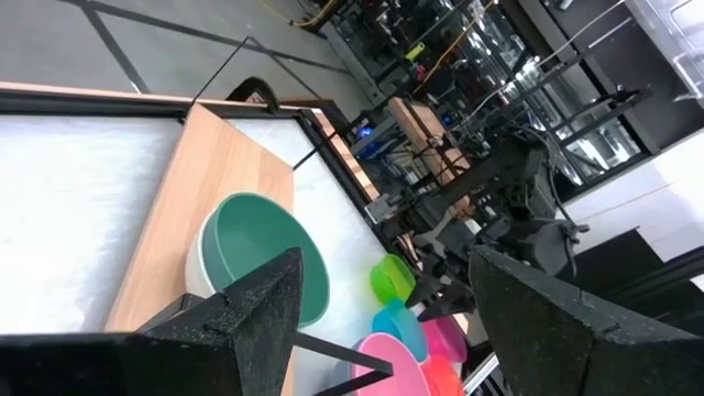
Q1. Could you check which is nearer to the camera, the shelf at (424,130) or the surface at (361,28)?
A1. The shelf at (424,130)

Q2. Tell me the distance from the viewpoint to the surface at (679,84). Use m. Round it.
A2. 3.23 m

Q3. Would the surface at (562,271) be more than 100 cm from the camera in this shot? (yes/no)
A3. No

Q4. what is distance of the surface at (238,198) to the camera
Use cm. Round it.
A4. 35 cm

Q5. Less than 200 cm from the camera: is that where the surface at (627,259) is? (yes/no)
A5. No

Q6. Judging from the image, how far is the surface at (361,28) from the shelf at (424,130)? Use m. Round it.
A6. 2.48 m

